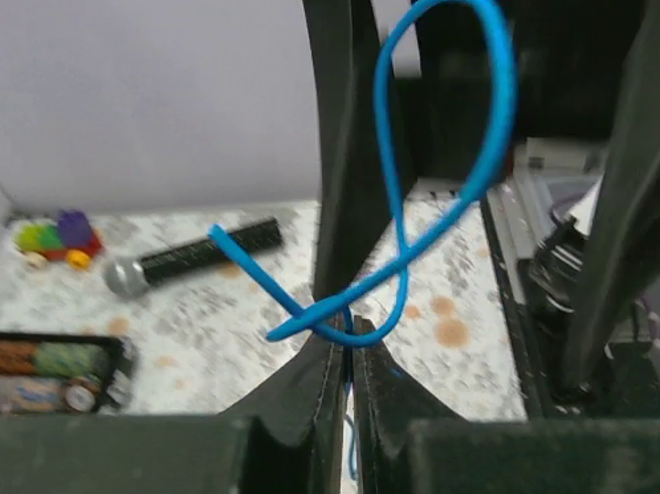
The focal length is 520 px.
### Determine whether the point at (619, 409) or the point at (428, 11) is closer to the camera.
The point at (428, 11)

### Find the depth of the point at (418, 113). Give it in meters.
0.197 meters

### More than 0.08 meters between the camera and the point at (416, 81)?
Yes

### Check: the point at (628, 19) nearer than 0.09 meters to camera?
No

### depth from camera for the point at (281, 80)
Give it in meters.
0.683 meters

### From the camera, how far is the point at (659, 127)? Give it in meters.
0.120 meters

### Measure the point at (628, 19) to the point at (659, 127), straight line. Give it in meters.
0.044 meters

